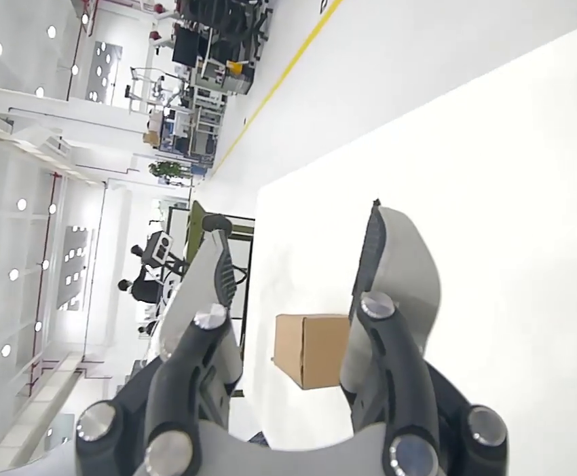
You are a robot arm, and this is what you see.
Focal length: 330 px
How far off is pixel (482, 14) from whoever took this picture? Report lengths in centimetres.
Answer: 98.4 cm
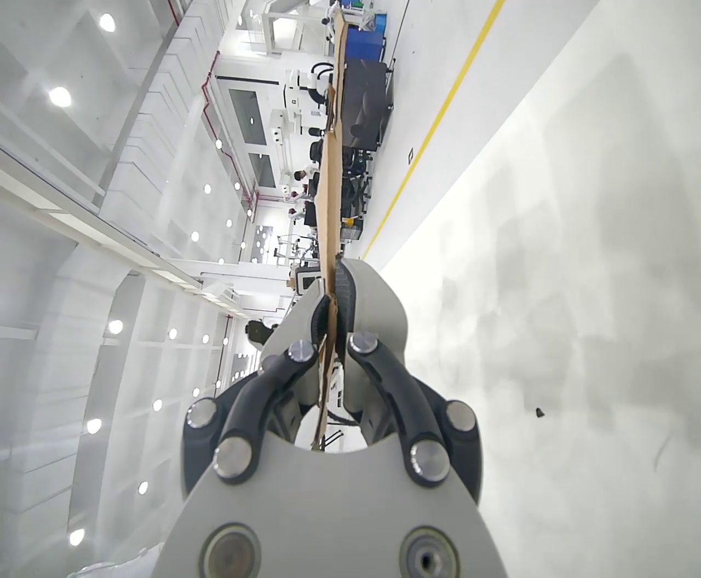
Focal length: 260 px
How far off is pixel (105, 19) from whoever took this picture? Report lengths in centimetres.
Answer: 335.3 cm
